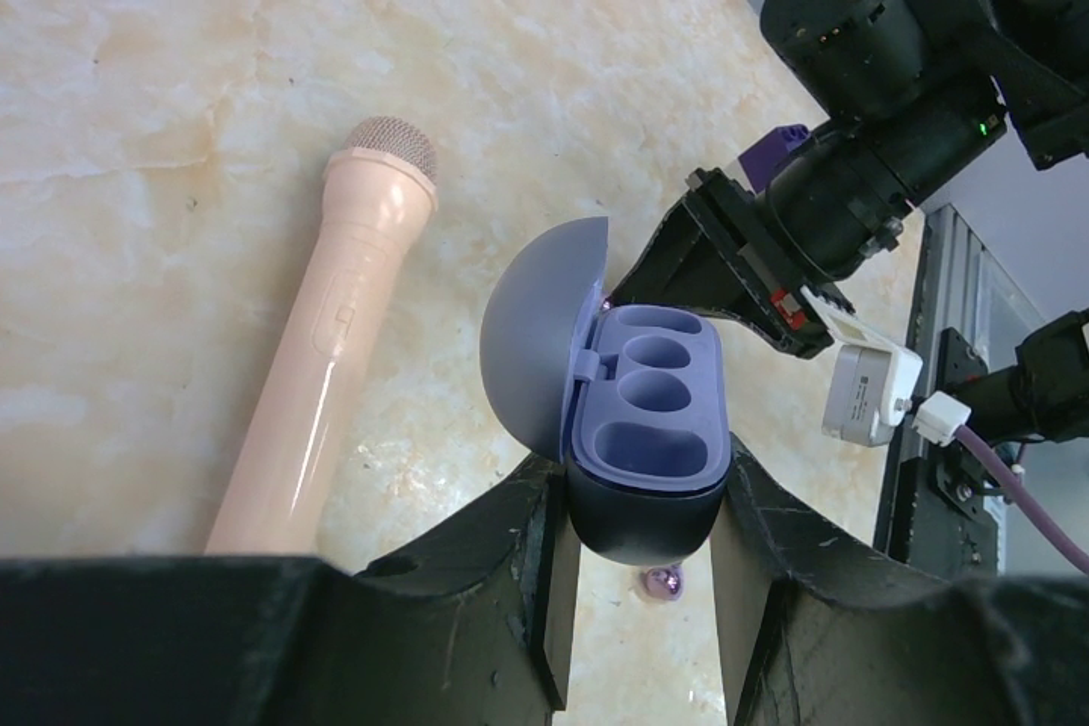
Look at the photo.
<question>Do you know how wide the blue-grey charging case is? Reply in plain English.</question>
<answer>About 6.1 centimeters.</answer>
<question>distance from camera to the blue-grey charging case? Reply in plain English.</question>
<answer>The depth is 11.9 centimeters.</answer>
